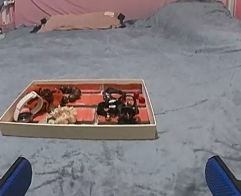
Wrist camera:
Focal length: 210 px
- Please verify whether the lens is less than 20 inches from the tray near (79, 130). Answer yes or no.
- yes
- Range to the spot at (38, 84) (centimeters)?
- It's about 60.9 centimeters away.
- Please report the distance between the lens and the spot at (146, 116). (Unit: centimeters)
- I'd estimate 48.9 centimeters.
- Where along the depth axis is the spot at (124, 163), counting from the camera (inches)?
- Somewhere near 13.9 inches.
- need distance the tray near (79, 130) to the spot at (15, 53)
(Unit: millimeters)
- That's roughly 863 millimeters.
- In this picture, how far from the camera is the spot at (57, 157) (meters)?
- 0.359 meters or so.
